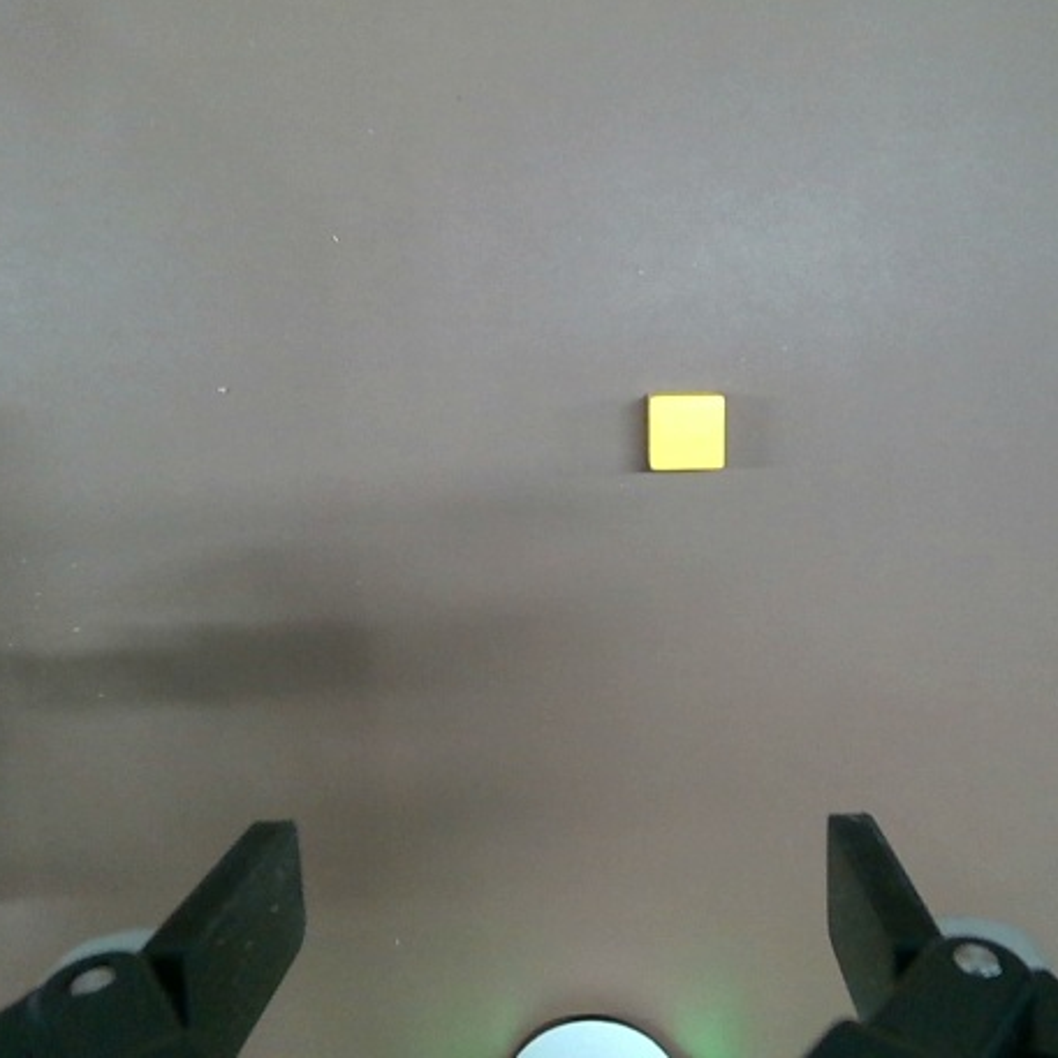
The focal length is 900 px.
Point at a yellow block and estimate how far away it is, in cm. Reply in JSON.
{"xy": [688, 422], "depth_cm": 63.3}
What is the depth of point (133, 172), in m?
0.626
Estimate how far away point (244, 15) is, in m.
0.608
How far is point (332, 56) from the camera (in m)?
0.613
